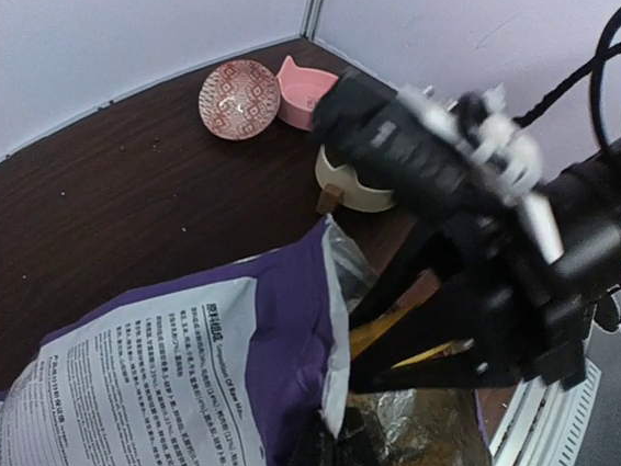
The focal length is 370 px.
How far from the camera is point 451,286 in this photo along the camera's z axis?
0.420 ft

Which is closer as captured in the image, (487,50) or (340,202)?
(340,202)

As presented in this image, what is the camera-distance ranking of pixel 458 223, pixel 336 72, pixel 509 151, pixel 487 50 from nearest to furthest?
pixel 509 151, pixel 458 223, pixel 487 50, pixel 336 72

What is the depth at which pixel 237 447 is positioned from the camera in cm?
11.8

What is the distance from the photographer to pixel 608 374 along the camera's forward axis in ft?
1.265

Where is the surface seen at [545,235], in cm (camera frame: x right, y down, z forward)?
(8.4, 0.1, 11.4)

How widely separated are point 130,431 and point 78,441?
0.115 feet

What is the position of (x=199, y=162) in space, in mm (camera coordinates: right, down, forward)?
(-149, -94, 474)

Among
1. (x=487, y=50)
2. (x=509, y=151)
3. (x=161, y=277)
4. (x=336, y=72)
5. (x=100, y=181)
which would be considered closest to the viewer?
(x=509, y=151)

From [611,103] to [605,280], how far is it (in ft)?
1.935

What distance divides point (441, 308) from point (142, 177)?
0.422m

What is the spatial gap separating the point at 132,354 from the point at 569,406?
48.4 centimetres

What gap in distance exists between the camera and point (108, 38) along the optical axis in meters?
0.461

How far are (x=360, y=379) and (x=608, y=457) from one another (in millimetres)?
454

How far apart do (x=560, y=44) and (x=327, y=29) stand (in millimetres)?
522

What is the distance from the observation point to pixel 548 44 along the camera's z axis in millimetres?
495

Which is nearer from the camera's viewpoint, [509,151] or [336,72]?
[509,151]

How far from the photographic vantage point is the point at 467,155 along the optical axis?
0.098 metres

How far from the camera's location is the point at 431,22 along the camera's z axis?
621 millimetres

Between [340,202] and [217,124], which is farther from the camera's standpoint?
[217,124]

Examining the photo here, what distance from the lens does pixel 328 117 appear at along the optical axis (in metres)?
0.105

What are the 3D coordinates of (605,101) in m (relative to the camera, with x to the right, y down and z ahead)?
(0.511, -0.232, 0.473)

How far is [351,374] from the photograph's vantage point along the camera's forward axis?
0.158 metres
